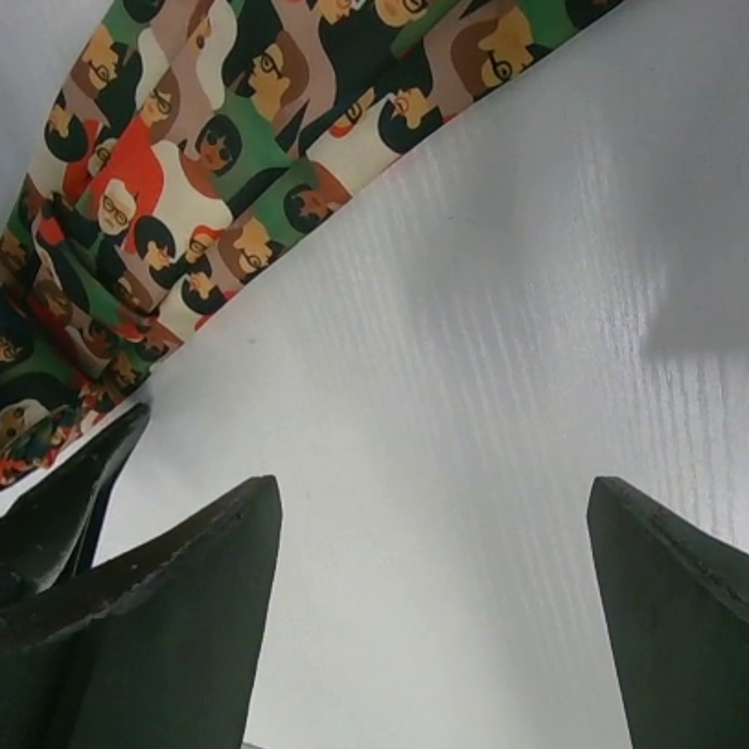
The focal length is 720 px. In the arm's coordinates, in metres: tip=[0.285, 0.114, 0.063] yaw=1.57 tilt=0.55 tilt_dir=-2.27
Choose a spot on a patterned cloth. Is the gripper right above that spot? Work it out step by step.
Patterned cloth: at (212, 127)
Going straight down, the gripper lands at: (499, 396)
Gap right in the picture ≈ -0.072 m
Gap up in the picture ≈ 0.067 m
Picture right, in the arm's axes = (cos(yaw), sin(yaw)) = (cos(1.57), sin(1.57)) = (0.001, 1.000)
Picture up, in the arm's axes = (-sin(yaw), cos(yaw)) = (-1.000, 0.001)
Move = gap right × picture right + gap up × picture up = -0.072 × (0.001, 1.000) + 0.067 × (-1.000, 0.001) = (-0.067, -0.072) m
New position = tip + move = (0.285, 0.114) + (-0.067, -0.072) = (0.218, 0.042) m
Length of the move = √((-0.067)² + (-0.072)²) = 0.098 m
Lined up (within 0.02 m)? 0.098 ≥ 0.02, so no
